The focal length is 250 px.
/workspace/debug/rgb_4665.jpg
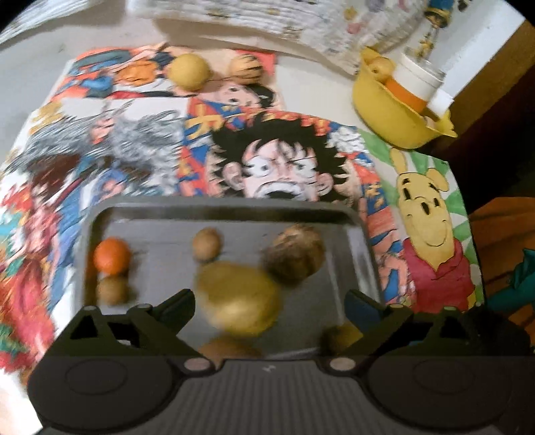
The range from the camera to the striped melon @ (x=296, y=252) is 204 mm.
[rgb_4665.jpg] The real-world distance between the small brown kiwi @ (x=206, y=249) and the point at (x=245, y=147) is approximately 141 mm.
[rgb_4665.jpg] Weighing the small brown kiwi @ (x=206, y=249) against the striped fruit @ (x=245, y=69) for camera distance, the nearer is the small brown kiwi.
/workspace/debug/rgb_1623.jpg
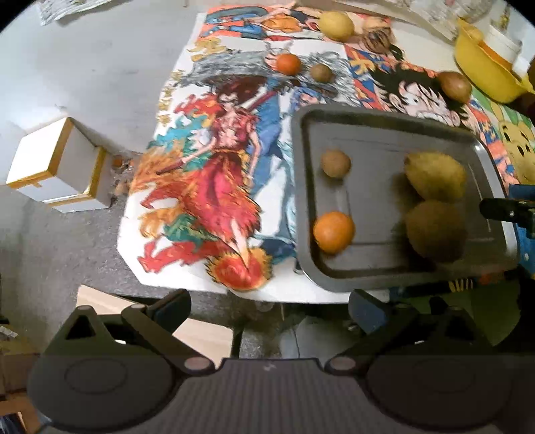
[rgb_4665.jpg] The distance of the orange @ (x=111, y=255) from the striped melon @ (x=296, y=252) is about 155 mm.
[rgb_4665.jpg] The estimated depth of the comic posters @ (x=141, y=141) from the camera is 243 mm.
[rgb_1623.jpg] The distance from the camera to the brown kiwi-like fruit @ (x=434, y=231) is 178 mm.
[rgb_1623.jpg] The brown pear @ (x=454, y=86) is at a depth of 256 mm.
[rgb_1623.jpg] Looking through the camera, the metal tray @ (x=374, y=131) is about 258 mm away.
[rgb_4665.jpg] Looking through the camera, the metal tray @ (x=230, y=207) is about 238 mm away.
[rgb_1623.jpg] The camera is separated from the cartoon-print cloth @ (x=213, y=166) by 241 mm.
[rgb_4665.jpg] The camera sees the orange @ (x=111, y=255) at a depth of 173 mm.
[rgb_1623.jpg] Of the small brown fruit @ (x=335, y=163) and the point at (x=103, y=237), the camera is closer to the small brown fruit @ (x=335, y=163).
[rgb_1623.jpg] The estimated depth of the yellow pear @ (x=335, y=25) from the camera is 281 mm.
